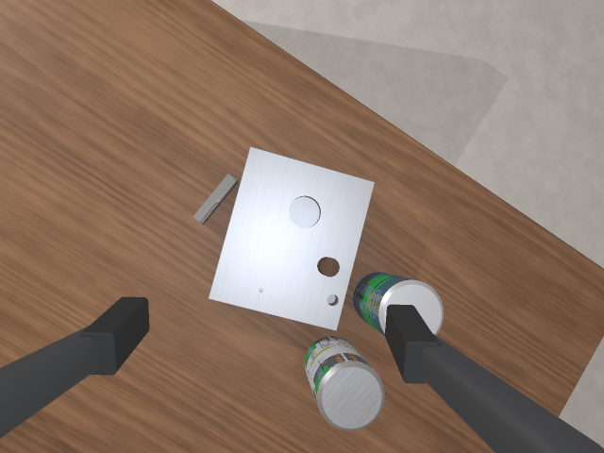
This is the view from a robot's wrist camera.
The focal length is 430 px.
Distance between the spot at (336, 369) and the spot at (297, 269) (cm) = 12.1
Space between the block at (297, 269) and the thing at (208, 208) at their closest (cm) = 0.6
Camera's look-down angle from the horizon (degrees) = 84
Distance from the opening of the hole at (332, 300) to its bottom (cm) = 1.9
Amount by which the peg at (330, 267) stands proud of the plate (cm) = 2.6
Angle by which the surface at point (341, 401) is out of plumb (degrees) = 90
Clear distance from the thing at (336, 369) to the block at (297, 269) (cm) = 1.5
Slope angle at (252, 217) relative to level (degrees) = 0
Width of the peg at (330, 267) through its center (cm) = 2.1
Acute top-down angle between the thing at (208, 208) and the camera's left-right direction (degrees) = 52
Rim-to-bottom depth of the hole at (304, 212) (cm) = 1.0
